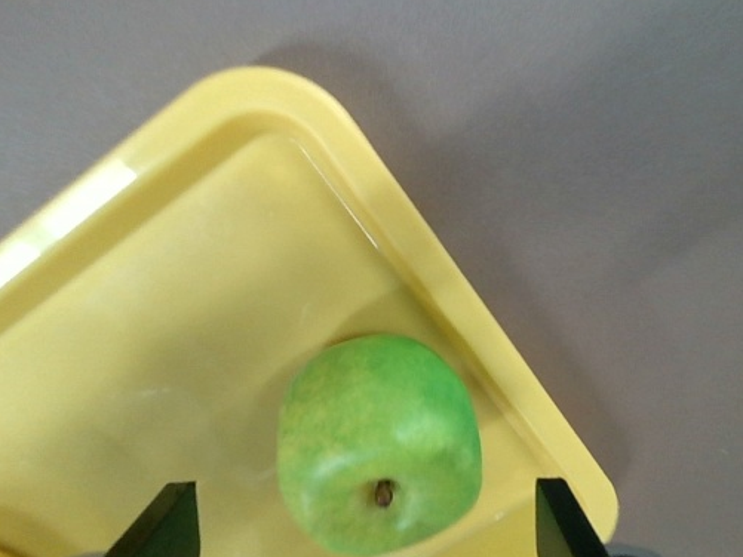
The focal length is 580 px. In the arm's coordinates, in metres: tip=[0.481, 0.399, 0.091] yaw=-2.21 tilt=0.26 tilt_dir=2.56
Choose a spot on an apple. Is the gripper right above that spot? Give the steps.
Apple: at (380, 443)
Spot straight below the gripper: (370, 431)
Offset right in the picture ≈ 0.004 m
Offset up in the picture ≈ -0.004 m
Picture right, in the arm's axes = (cos(yaw), sin(yaw)) = (cos(-2.21), sin(-2.21)) = (-0.597, -0.803)
Picture up, in the arm's axes = (-sin(yaw), cos(yaw)) = (0.803, -0.597)
Move = offset right * picture right + offset up * picture up = 0.004 * (-0.597, -0.803) + (-0.004) * (0.803, -0.597) = (-0.006, -0.001) m
New position = tip + move = (0.481, 0.399) + (-0.006, -0.001) = (0.475, 0.398) m
Length of the move = sqrt((-0.006)^2 + (-0.001)^2) = 0.006 m
Lined up (within 0.02 m)? 0.006 < 0.02, so yes
